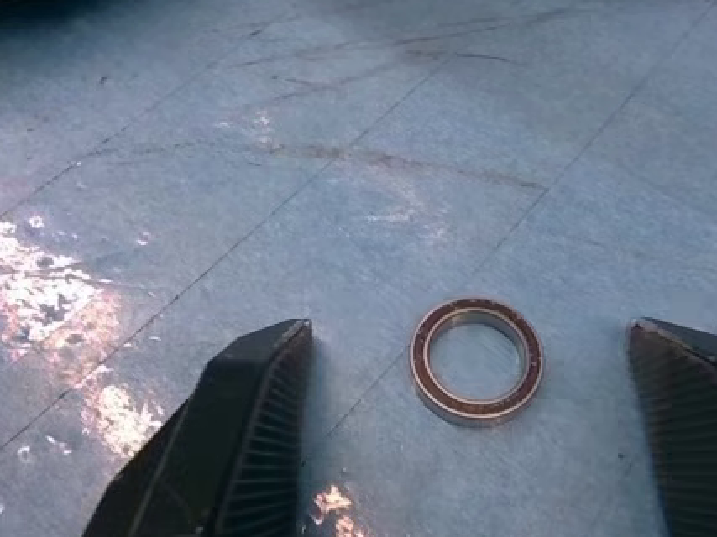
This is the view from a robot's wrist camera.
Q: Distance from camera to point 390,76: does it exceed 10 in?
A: nope
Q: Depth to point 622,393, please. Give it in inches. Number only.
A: 4.0
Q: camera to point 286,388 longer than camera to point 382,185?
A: nope
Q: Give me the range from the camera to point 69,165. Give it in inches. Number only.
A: 5.1
